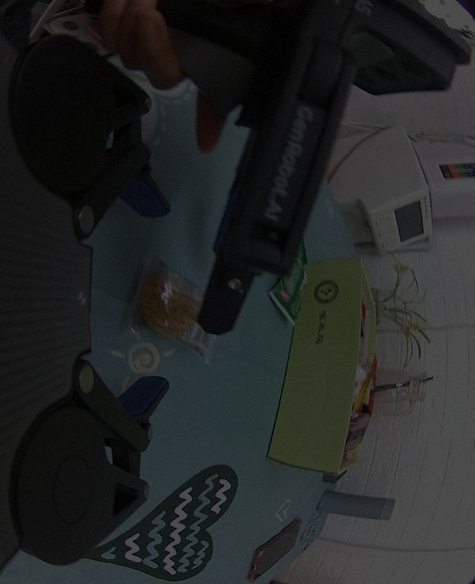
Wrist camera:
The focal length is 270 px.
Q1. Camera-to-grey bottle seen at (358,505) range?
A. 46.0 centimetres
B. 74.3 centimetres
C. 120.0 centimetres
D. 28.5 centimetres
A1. A.

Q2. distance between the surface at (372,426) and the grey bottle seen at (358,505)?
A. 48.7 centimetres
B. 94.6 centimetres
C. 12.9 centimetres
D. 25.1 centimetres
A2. D.

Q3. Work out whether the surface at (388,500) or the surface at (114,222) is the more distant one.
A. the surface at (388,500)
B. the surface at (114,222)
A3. A.

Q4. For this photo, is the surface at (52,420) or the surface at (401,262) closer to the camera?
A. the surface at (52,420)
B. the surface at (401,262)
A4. A.

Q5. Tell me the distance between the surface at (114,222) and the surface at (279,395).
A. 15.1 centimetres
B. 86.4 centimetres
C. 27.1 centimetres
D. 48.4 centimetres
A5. C.

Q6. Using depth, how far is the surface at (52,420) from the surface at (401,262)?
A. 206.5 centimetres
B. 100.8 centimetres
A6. B.

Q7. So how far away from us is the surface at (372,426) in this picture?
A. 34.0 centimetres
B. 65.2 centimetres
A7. B.

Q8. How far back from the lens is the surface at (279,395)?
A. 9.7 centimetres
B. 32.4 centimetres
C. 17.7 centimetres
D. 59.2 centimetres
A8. B.

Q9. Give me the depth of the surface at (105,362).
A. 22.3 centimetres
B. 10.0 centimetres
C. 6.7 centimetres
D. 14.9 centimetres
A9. D.

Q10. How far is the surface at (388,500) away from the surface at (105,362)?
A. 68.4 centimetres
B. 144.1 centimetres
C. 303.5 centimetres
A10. A.

